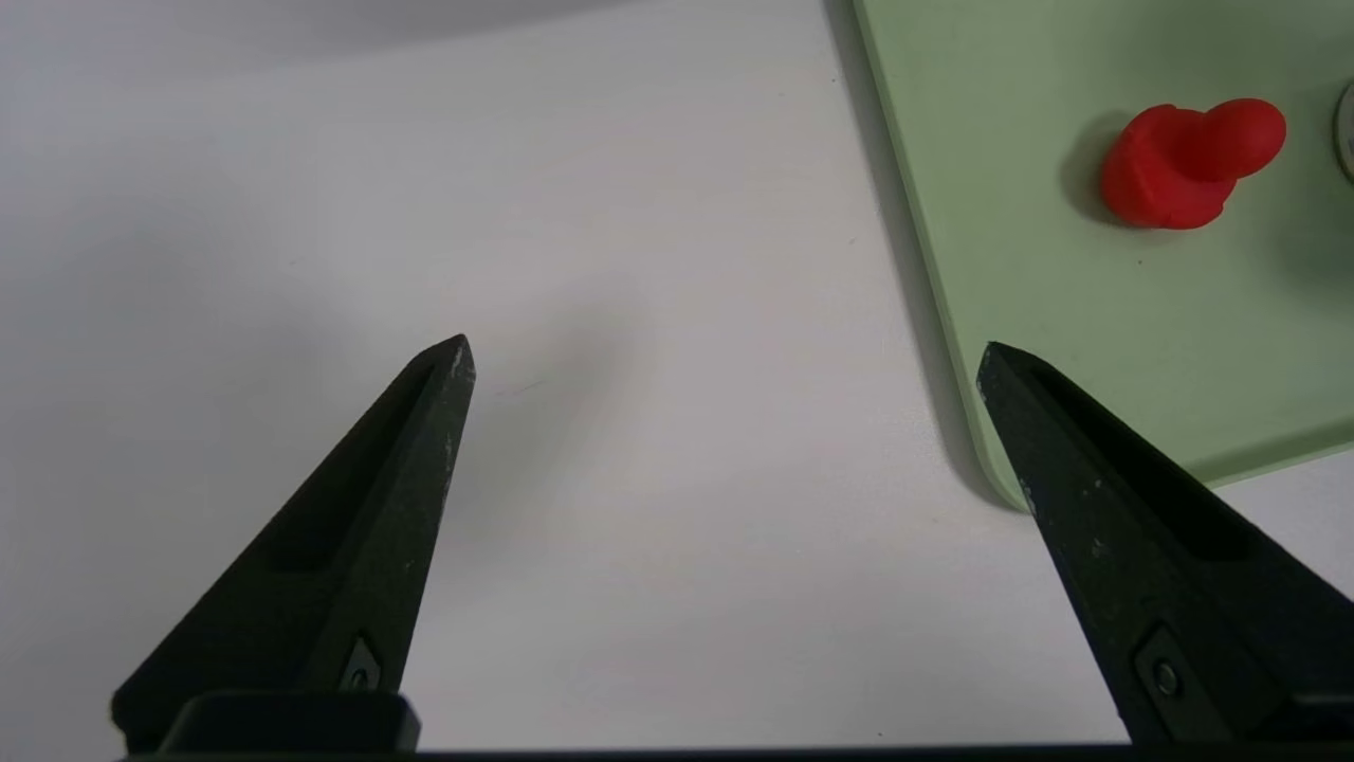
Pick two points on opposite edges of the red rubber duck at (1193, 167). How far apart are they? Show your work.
Real size ≈ 4.1 cm
Edge pixels: (1189, 110), (1198, 227)
Size in pixels = sqrt((1198 - 1189)^2 + (227 - 110)^2) = 117 px
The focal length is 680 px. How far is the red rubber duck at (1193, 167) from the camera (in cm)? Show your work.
Depth = focal length * real size / size in pixels = 680 * 4.1 / 117 = 23.8 cm
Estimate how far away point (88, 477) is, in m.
0.22
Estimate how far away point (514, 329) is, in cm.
23.6
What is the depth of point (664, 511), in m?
0.23
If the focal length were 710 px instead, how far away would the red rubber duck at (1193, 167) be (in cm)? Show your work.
Depth = focal length * real size / size in pixels = 710 * 4.1 / 117 = 24.9 cm
